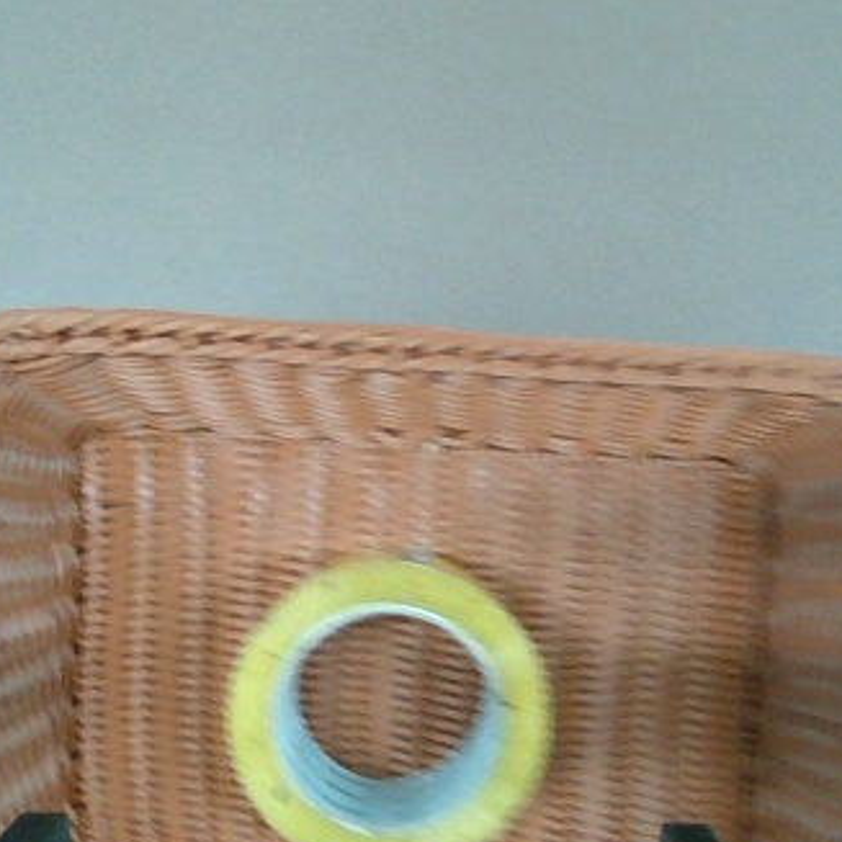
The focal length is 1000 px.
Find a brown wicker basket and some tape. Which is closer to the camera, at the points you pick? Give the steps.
Brown wicker basket: at (693, 521), depth ~ 39.9 cm
Tape: at (366, 825), depth ~ 36.0 cm
Comparison: 36.0 < 39.9
Closer: tape
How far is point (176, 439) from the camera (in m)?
0.397
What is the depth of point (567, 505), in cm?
39.8
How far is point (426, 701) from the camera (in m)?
0.406
